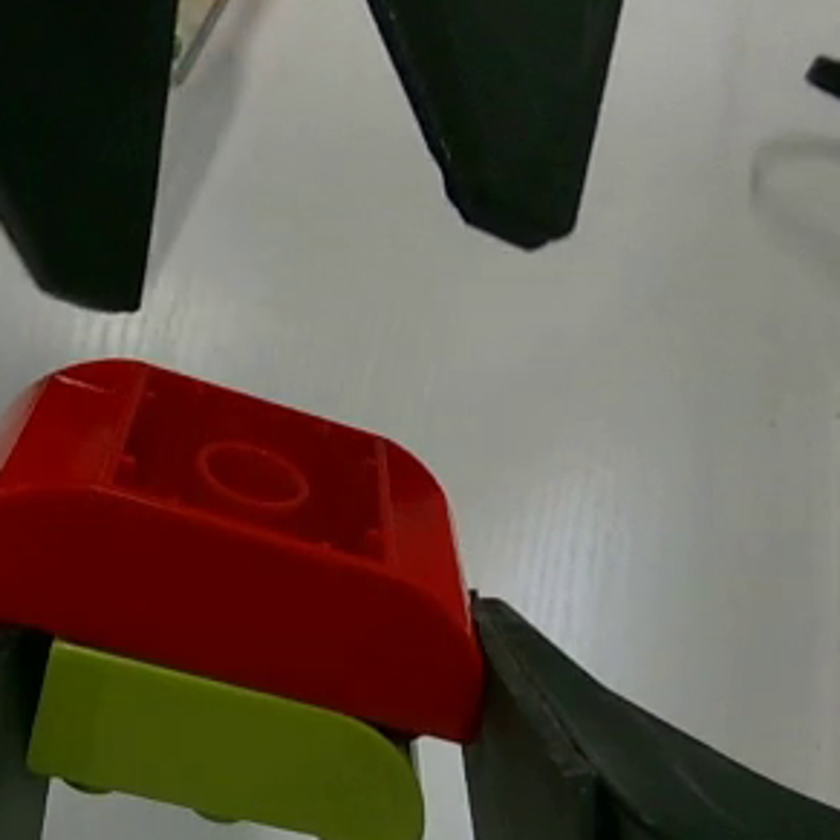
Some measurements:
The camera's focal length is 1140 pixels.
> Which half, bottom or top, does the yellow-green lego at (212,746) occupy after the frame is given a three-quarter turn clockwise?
bottom
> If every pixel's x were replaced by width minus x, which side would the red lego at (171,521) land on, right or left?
right
